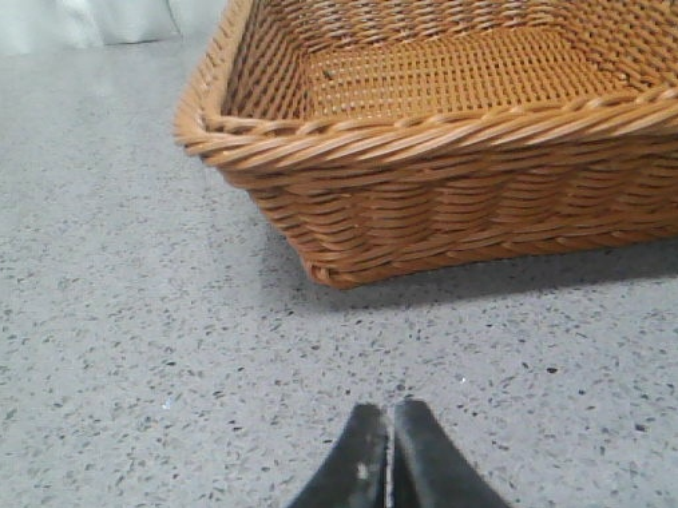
- How do I reposition the tool tip sideways and up or down so it's aimed at the brown wicker basket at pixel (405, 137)? Answer in a sentence.
- For a straight-on approach to the brown wicker basket, shift the end effector 7 mm right and 49 mm up.
- Report the distance the brown wicker basket lies ahead of the fingertips along the gripper's heading. Answer in a sentence.
- The approach depth from the fingertips to the brown wicker basket is about 86 mm.
